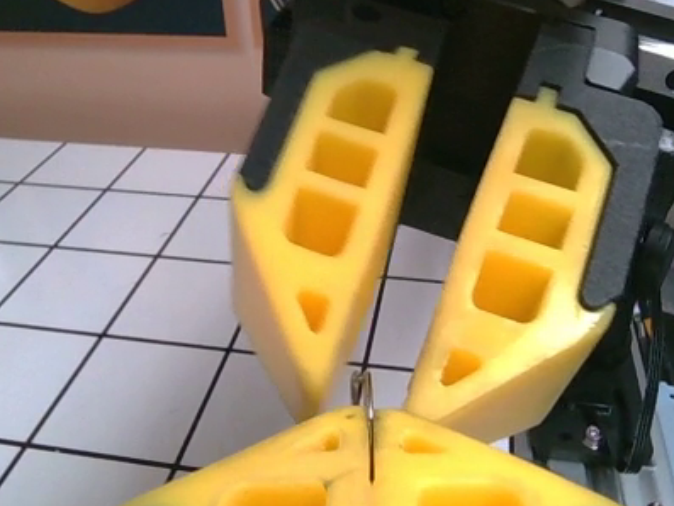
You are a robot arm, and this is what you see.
* **farthest of the surface at (224, 253) and the surface at (286, 450):** the surface at (224, 253)
* **nearer the camera, the surface at (398, 284) or the surface at (483, 116):** the surface at (483, 116)
* **depth of the surface at (483, 131):** 14.9 cm
* **camera proximity the surface at (345, 28) vs the surface at (265, 21):** the surface at (345, 28)
